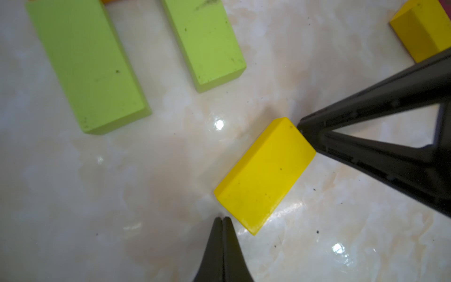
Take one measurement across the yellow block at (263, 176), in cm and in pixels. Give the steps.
True size ~ 5.8 cm
Edge pixels: (232, 214), (300, 133)
Size in pixels = sqrt((300 - 232)**2 + (214 - 133)**2) = 106 px
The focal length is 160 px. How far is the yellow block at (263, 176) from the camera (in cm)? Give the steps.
Depth = focal length * true size / size in pixels = 160 * 5.8 / 106 = 8.8 cm
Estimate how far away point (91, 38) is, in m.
0.07
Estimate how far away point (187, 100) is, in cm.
9.6
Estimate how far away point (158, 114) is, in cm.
9.3
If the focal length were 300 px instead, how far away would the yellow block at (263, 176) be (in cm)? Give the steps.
Depth = focal length * true size / size in pixels = 300 * 5.8 / 106 = 16.4 cm
